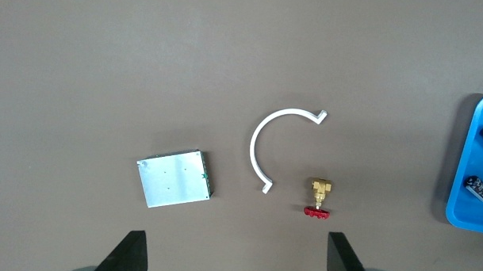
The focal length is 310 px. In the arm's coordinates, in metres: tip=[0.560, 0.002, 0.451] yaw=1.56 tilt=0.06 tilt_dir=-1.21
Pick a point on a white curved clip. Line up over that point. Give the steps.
White curved clip: at (318, 119)
Where the gripper would land: (264, 138)
Offset right in the image ≈ 0.103 m
Offset up in the image ≈ 0.038 m
Image right, in the arm's axes = (cos(yaw), sin(yaw)) = (cos(1.56), sin(1.56)) = (0.011, 1.000)
Image up, in the arm's axes = (-sin(yaw), cos(yaw)) = (-1.000, 0.011)
Move = offset right × image right + offset up × image up = 0.103 × (0.011, 1.000) + 0.038 × (-1.000, 0.011) = (-0.037, 0.103) m
Target = tip + move = (0.560, 0.002) + (-0.037, 0.103) = (0.523, 0.105) m
Distance to move = √((-0.037)² + 0.103²) = 0.109 m
Lined up before moving (within 0.02 m)? 0.109 ≥ 0.02, so no
